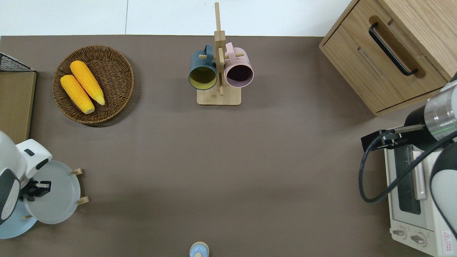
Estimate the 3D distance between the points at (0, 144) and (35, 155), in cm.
14.7
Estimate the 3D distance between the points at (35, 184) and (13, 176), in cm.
20.0
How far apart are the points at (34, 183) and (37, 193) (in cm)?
6.4
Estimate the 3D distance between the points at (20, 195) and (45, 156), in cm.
10.5
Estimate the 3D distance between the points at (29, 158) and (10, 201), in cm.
13.2
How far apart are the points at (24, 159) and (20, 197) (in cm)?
21.9
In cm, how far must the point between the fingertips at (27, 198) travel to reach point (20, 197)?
2.9
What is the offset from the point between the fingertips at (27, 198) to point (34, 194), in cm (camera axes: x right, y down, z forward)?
4.5, -2.0, -3.3
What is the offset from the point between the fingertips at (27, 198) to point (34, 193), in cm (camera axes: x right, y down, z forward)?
4.6, -2.1, -3.3
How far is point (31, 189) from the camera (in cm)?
60.2
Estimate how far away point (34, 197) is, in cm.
66.8
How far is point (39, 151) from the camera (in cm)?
56.2
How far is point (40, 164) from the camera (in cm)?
55.6
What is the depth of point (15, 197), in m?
0.453
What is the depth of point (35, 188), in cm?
60.8
